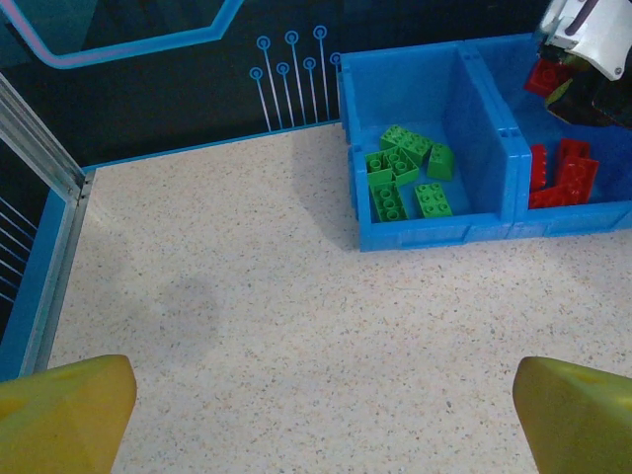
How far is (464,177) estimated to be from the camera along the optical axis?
466 millimetres

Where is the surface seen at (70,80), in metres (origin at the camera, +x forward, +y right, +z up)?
(0.488, -0.315, 0.200)

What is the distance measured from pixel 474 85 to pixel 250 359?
376 millimetres

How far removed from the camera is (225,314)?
414 millimetres

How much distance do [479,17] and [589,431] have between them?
1.872ft

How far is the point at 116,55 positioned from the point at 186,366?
38.5cm

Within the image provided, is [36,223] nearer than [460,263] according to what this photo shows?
No

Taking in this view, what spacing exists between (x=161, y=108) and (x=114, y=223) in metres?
0.174

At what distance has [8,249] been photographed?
0.468 m

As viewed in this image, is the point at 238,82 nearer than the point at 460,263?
No

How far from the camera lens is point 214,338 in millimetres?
400

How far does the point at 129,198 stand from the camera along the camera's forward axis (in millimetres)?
528

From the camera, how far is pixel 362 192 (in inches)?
14.38

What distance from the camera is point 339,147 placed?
21.33 inches

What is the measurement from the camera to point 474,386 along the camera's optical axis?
13.71 inches

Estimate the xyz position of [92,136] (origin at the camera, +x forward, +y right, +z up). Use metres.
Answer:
(0.557, -0.327, 0.146)

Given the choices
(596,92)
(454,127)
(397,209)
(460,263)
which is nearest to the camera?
(596,92)
